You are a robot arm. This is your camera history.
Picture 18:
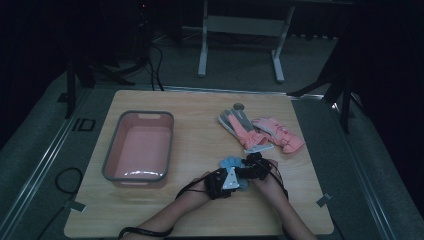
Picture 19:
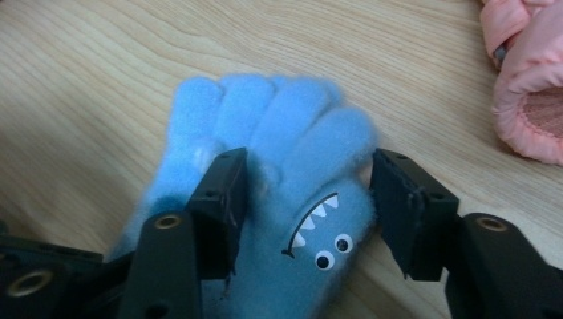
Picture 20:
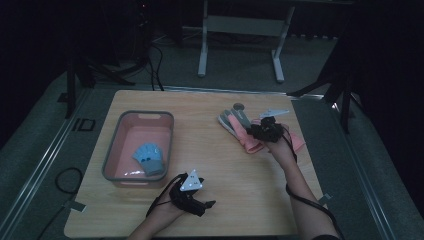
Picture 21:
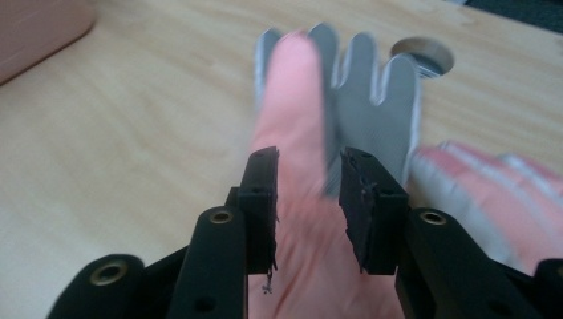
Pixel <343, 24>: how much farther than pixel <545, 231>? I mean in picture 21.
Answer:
156 mm
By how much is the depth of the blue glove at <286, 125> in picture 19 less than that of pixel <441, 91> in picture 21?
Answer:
122 mm
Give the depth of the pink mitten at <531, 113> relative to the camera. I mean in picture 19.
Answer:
93 mm
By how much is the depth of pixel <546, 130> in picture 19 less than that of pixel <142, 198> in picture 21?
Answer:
90 mm
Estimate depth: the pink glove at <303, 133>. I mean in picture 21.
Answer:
144 mm
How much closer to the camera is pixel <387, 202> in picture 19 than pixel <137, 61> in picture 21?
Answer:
174 mm
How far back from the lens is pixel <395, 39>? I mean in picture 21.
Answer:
249 mm
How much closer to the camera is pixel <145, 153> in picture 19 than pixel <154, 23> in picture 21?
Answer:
153 mm
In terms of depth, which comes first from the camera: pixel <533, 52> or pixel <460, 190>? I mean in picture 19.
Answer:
Pixel <533, 52>
